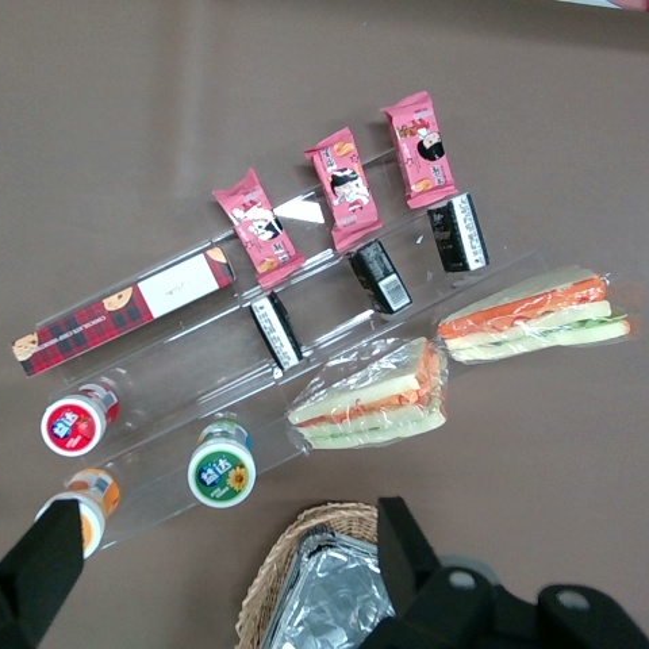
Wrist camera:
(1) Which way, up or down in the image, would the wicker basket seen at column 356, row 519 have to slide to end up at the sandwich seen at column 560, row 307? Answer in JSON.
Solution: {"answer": "up"}
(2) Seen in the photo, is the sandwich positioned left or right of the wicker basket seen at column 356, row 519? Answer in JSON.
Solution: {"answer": "right"}
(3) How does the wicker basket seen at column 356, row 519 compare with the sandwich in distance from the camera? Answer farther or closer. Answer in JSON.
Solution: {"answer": "farther"}
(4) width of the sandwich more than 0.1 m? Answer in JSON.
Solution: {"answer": false}
